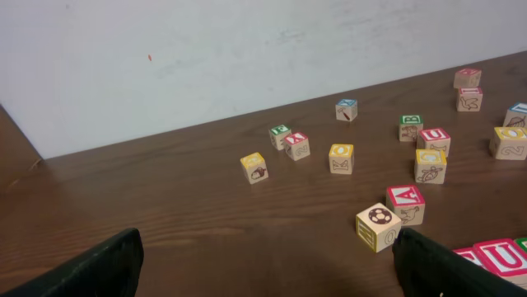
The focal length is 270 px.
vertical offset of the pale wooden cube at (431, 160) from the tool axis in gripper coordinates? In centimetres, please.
7.7 centimetres down
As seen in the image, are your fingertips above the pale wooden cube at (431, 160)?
no
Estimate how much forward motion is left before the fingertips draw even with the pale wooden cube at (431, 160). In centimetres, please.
20.5 centimetres
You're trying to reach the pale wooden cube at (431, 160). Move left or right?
right
